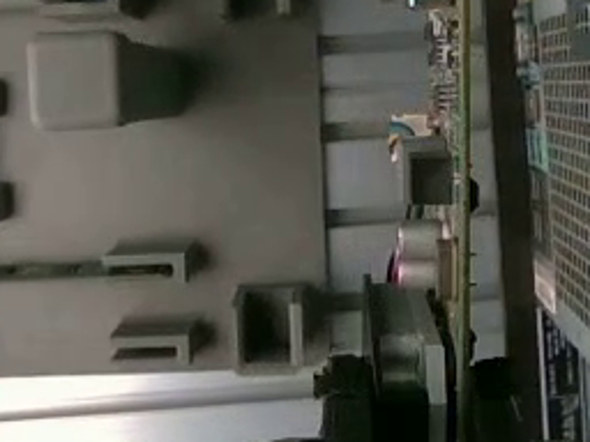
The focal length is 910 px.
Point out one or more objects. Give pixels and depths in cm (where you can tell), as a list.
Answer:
- grey plastic parts fixture (210, 157): 41.7 cm
- gpu (443, 134)

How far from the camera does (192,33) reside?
1.340 feet

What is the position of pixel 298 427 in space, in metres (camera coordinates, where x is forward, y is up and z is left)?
(0.437, -0.095, -0.002)

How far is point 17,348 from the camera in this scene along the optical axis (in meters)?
0.435

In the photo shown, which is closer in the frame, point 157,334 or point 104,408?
point 157,334

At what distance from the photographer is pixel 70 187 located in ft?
1.385

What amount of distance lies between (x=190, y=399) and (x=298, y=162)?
123mm

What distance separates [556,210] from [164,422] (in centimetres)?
21.2

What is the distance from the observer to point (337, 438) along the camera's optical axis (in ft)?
0.401

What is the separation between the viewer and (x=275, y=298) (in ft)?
1.341

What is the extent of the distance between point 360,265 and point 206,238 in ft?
0.236

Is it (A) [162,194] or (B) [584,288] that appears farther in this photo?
(A) [162,194]

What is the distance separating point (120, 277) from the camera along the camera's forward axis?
39.8cm

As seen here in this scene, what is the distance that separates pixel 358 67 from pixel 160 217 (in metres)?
0.113

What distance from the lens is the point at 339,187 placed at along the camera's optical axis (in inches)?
16.53

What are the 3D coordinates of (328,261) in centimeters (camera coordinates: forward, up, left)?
(42.5, -1.8, -1.6)

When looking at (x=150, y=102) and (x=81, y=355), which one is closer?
(x=150, y=102)

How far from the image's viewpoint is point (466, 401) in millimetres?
140
